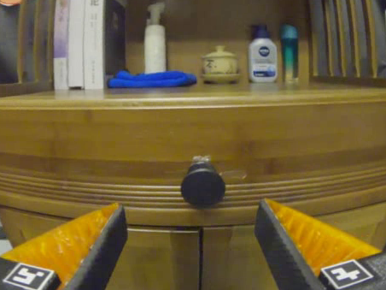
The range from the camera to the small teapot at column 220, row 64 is 0.51 meters.
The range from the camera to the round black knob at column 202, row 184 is 0.23 meters.
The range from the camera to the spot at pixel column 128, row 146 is 0.26 meters.
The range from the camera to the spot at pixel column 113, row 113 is 0.25 meters.
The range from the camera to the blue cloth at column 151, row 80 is 0.44 meters.
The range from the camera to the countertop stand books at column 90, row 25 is 0.40 meters.
